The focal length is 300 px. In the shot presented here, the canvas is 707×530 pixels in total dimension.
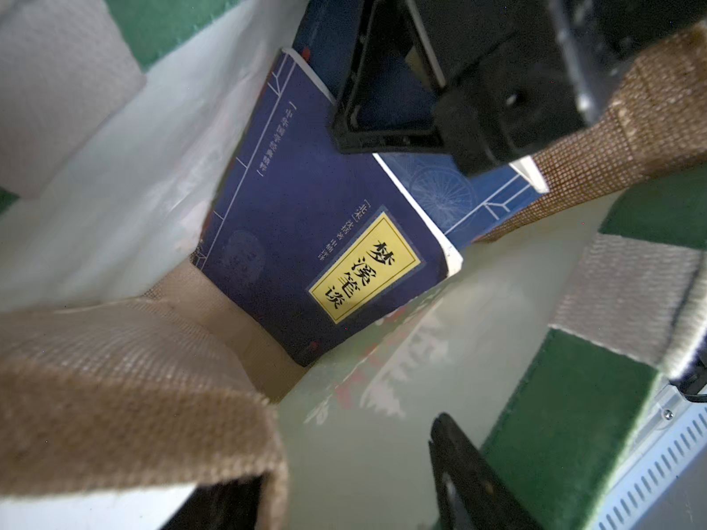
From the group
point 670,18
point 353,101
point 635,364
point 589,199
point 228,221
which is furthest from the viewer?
point 228,221

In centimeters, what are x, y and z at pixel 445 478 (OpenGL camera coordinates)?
(2.6, -5.6, -8.5)

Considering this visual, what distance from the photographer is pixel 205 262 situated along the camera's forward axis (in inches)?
9.78

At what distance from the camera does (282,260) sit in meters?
0.212

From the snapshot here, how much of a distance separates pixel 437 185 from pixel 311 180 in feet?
0.230

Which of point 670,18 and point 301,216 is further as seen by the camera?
point 301,216

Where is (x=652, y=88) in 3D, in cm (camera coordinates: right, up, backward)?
(12.0, 6.6, -12.0)

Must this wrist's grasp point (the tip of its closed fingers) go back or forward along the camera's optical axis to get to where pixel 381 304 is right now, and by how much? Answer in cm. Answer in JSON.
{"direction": "forward", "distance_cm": 10.2}

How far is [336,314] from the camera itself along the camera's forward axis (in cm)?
22.0

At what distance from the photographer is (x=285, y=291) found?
22.8 cm

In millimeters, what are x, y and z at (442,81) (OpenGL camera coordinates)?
(25, 48, -84)

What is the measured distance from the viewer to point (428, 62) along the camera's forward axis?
85 millimetres

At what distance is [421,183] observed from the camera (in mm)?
149

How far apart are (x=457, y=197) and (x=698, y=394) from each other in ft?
1.336

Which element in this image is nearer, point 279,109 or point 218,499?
point 218,499

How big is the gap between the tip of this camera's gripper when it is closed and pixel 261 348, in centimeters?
19.4

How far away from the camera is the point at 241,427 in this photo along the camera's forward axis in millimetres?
73

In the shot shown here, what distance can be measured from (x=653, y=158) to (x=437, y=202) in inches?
3.58

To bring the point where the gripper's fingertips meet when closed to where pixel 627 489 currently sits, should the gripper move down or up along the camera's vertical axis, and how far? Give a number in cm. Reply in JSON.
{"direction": "down", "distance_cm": 16.7}

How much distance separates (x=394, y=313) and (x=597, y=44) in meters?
0.157

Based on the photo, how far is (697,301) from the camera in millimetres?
89

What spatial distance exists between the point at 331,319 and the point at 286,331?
2.09 inches

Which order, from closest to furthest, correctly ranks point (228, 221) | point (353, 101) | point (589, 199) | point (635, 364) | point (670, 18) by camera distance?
point (670, 18), point (635, 364), point (353, 101), point (589, 199), point (228, 221)

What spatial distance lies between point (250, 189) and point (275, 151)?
3.3 cm

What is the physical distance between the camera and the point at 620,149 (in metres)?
0.134

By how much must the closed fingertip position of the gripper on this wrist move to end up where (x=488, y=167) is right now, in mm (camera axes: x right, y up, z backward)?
(37, 73, 18)

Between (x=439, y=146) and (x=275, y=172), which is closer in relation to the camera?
(x=439, y=146)
